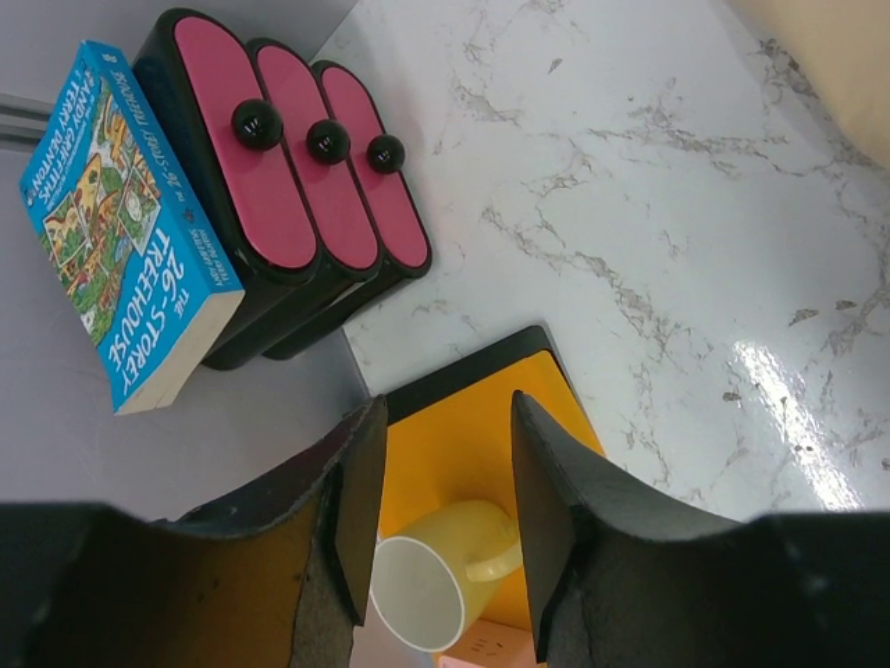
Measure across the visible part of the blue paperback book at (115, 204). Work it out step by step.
Real size: about 20.6 cm
Opposite edges: (63, 87), (191, 374)
Apparent size = sqrt((191 - 63)^2 + (374 - 87)^2) = 314 px
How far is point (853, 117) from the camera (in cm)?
27.0
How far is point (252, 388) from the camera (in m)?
0.495
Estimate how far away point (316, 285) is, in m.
0.372
